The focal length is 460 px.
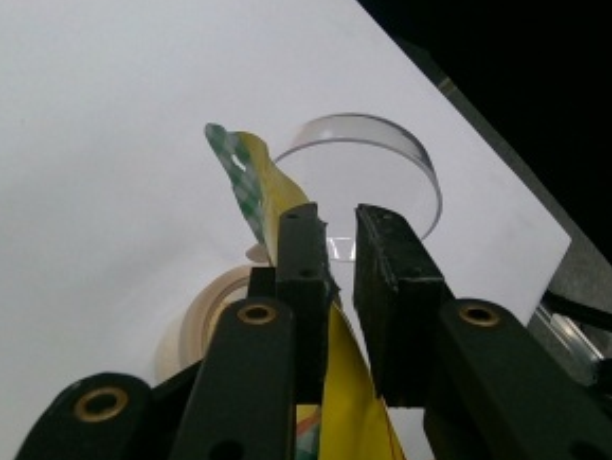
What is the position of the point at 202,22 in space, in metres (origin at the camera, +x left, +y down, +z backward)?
(0.088, -0.176, -0.388)

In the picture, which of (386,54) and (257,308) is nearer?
(257,308)

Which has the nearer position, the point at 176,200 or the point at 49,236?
the point at 49,236

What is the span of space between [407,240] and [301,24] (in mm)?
395

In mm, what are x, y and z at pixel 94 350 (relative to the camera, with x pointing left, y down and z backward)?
(125, 71, -266)

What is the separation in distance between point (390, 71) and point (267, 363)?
0.451 metres

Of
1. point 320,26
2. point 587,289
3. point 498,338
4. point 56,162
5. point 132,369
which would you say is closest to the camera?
point 498,338

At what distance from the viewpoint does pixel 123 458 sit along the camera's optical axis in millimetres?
51

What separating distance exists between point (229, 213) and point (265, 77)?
134 mm

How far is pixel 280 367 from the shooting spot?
62 millimetres

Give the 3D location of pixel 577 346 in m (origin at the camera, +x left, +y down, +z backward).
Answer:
(-0.787, 0.339, -1.346)

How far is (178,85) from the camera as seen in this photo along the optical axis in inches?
14.04

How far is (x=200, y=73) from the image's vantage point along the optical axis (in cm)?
36.9

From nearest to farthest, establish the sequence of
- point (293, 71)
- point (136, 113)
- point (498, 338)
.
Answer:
point (498, 338) < point (136, 113) < point (293, 71)

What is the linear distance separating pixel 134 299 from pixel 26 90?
0.161m

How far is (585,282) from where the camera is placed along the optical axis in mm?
1466

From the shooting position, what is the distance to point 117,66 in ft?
1.113

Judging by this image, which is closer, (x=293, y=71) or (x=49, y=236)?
(x=49, y=236)

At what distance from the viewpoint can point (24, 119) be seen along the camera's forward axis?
0.297 meters

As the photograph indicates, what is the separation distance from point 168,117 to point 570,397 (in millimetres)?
333

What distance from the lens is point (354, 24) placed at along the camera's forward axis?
0.469 meters

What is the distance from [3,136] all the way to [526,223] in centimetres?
45.7

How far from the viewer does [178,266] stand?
0.307 meters
